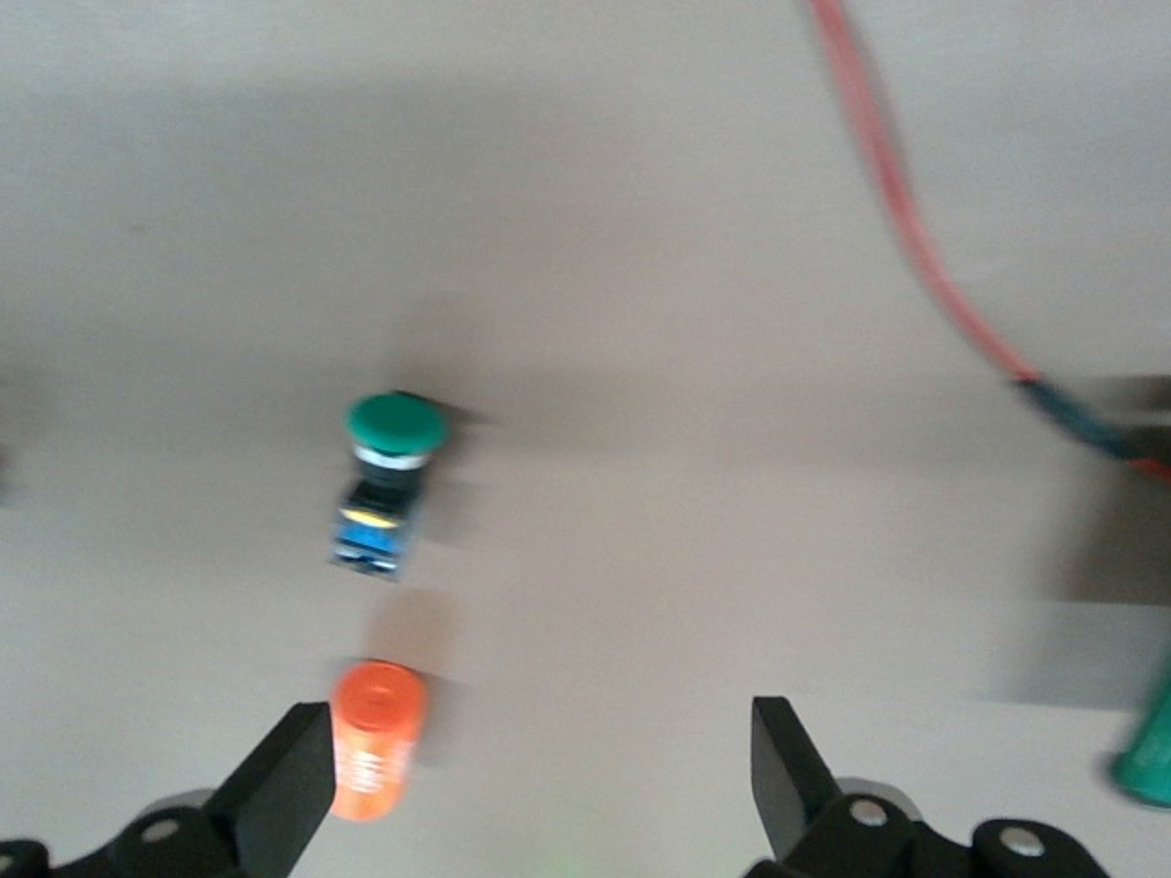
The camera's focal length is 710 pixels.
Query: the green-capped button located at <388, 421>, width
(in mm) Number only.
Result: 39
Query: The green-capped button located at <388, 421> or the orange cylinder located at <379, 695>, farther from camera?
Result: orange cylinder
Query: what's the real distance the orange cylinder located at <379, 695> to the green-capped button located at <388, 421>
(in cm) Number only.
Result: 16.8
